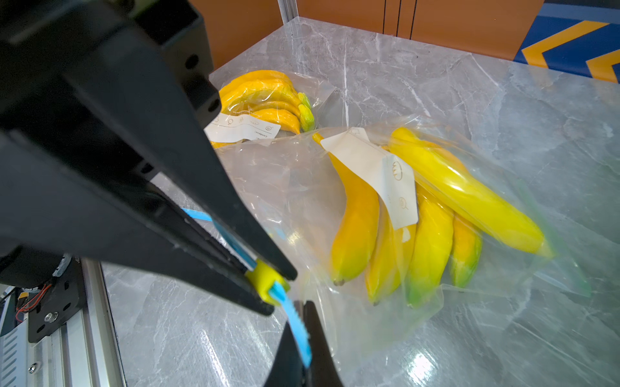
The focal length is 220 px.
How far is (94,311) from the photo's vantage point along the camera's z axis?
29.6 cm

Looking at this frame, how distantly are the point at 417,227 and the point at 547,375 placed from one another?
13.9 cm

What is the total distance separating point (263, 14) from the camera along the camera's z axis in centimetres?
67.3

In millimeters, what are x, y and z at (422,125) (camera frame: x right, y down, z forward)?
(190, -95, 346)

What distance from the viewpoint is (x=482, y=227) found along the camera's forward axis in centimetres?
22.0

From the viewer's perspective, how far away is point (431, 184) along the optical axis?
239mm

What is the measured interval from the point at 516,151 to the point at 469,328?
22.7cm

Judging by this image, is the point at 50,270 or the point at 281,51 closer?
the point at 50,270

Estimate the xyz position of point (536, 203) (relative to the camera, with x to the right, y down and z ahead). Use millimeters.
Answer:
(266, 16, 247)

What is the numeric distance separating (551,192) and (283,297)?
1.122 feet

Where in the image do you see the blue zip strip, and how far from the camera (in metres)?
(299, 330), 0.073 metres

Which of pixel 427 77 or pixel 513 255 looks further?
pixel 427 77

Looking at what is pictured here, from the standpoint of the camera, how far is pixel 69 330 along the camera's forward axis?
0.290 metres

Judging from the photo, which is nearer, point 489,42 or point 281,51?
point 489,42

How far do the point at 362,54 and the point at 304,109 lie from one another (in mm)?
239

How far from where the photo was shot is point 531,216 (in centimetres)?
24.2

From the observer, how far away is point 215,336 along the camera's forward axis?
246 millimetres

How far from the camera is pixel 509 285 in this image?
0.697ft
